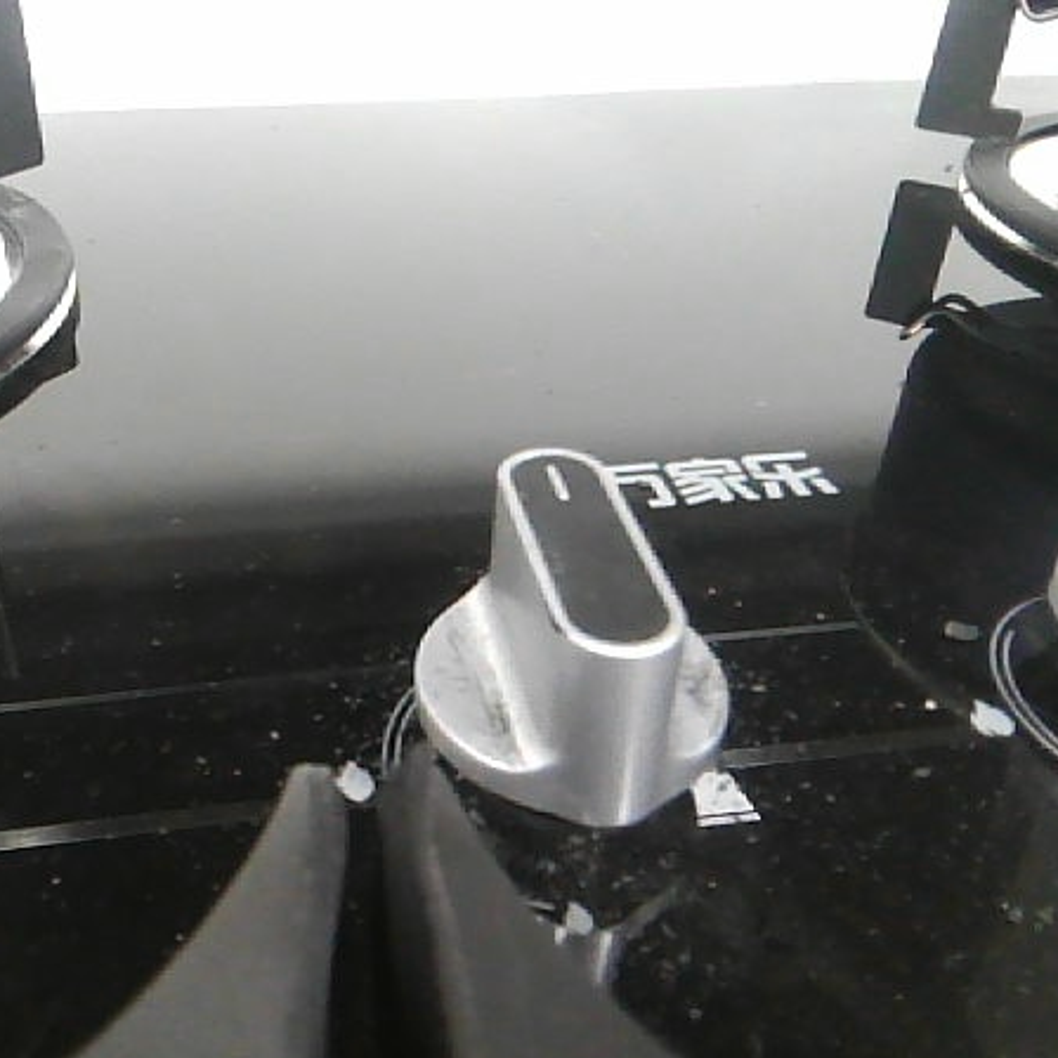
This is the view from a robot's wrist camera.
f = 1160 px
> width of the silver control knob at pixel <577, 664>?
(A) 0.5 inches
(B) 1.5 inches
(C) 0.3 inches
(D) 0.9 inches
B
> Find the depth of the silver control knob at pixel <577, 664>.
(A) 5.3 inches
(B) 11.2 inches
A
